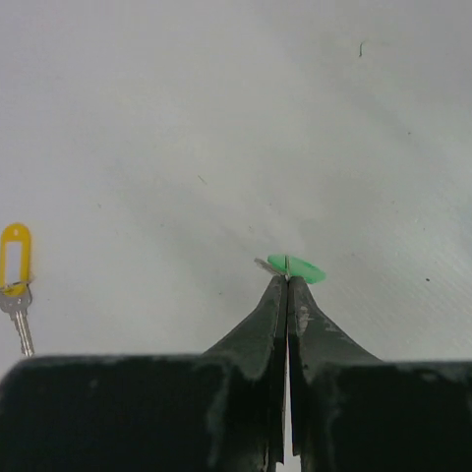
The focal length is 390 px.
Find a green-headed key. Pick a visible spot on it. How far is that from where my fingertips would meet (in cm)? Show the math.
Where the fingertips would meet: at (288, 285), depth: about 14.9 cm
Green-headed key: at (305, 267), depth: about 22.6 cm
Ahead = object depth - fingertip depth = 22.6 - 14.9 = 7.7 cm
Right of the fingertips: about 0.9 cm
Down from the fingertips: about 0.0 cm
Straight-line distance = sqrt(ahead^2 + right^2 + down^2) = sqrt(7.7^2 + 0.9^2 + 0.0^2) = 7.8 cm
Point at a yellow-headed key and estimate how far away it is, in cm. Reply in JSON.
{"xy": [16, 267], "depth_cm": 25.7}
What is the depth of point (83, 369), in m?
0.033
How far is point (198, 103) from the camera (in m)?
0.237
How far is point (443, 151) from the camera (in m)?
0.214
